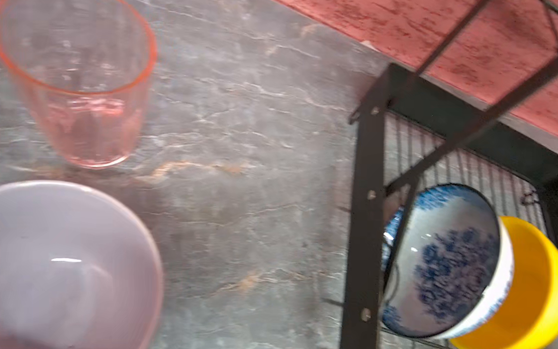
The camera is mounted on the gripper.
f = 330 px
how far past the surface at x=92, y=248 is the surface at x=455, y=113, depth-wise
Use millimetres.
Roughly 169 mm

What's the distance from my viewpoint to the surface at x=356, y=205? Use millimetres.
Roughly 298 mm

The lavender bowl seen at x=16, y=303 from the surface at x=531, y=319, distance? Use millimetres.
Roughly 343 mm

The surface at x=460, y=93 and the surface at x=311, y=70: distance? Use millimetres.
Roughly 278 mm

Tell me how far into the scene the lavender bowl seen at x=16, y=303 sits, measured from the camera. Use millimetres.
Roughly 205 mm

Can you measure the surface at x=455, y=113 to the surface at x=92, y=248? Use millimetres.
Roughly 381 mm

